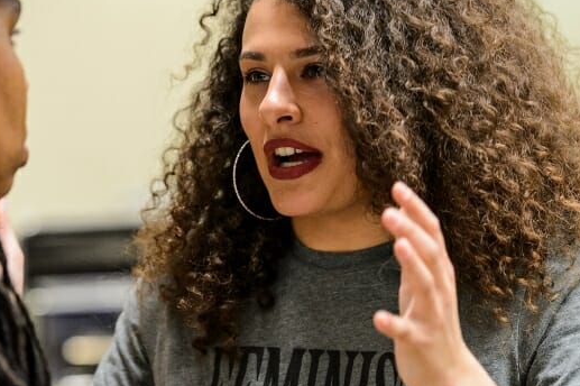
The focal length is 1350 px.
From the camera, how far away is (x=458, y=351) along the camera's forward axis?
1.28m

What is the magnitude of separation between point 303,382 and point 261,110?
324 mm

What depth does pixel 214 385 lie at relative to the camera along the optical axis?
1.64m

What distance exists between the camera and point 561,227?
158 centimetres

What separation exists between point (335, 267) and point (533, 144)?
28cm

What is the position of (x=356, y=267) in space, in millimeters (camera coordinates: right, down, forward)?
(80, 90, 1636)

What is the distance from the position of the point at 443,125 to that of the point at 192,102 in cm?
44

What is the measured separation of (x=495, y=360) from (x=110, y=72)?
2691 mm

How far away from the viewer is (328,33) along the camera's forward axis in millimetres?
1581

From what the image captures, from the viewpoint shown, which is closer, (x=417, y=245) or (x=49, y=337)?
(x=417, y=245)

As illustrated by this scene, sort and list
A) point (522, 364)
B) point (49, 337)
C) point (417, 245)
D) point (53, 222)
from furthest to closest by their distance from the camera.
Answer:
point (53, 222)
point (49, 337)
point (522, 364)
point (417, 245)

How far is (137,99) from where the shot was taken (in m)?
4.11

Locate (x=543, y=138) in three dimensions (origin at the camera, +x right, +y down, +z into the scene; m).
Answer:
(0.30, -0.06, 1.64)

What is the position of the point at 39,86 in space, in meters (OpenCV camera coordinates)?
(-0.71, -0.30, 3.85)

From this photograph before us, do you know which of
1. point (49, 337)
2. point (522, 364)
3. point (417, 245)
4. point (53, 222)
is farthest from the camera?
point (53, 222)

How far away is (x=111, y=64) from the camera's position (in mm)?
4032

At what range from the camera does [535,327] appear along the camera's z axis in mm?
1508

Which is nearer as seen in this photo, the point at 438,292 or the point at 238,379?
the point at 438,292

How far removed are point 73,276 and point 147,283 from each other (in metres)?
1.38

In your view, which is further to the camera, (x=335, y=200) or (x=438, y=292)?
(x=335, y=200)

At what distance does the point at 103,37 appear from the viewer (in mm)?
4006

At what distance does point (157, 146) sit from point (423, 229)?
2.97 m

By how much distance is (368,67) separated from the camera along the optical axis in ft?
5.18
